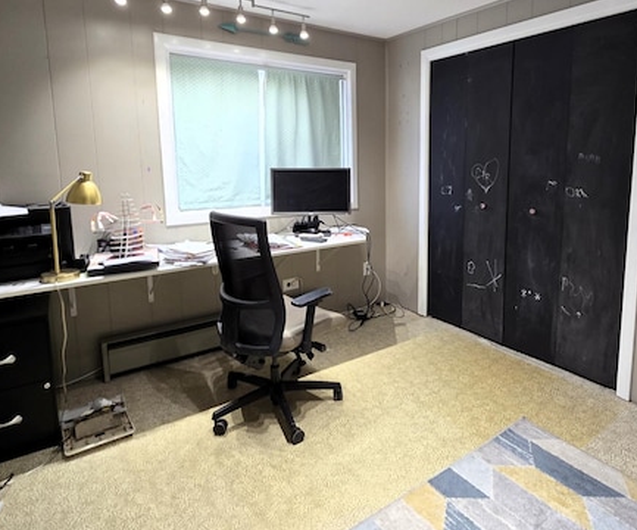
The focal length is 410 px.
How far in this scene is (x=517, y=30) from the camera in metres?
2.52

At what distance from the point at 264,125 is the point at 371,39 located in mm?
1315

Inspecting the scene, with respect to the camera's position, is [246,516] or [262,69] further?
[262,69]

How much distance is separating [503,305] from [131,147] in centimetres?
279

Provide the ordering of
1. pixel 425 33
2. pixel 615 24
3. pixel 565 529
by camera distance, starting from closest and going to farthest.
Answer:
pixel 565 529 → pixel 615 24 → pixel 425 33

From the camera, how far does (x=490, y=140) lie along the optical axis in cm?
283

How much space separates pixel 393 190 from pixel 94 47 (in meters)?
2.56

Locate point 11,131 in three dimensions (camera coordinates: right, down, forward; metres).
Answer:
(-1.70, -0.75, 2.18)

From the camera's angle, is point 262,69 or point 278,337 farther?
point 262,69

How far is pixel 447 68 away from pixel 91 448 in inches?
130

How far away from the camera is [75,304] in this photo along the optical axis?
2.56m

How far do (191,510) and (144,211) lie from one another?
174 cm

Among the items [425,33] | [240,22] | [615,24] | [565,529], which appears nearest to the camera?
[565,529]

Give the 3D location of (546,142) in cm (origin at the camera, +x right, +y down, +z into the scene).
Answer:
(145, -79, 253)

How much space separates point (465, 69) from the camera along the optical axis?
9.46ft

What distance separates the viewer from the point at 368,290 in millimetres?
3939

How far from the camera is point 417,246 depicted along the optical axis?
142 inches

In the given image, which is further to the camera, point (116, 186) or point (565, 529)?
point (116, 186)

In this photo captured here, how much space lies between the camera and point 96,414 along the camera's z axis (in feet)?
7.70

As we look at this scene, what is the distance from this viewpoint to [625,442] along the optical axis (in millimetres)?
2140

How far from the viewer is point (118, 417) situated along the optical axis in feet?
7.64

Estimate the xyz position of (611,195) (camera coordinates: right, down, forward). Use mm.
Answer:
(1670, -411, 2315)

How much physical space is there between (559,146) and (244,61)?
2.21m
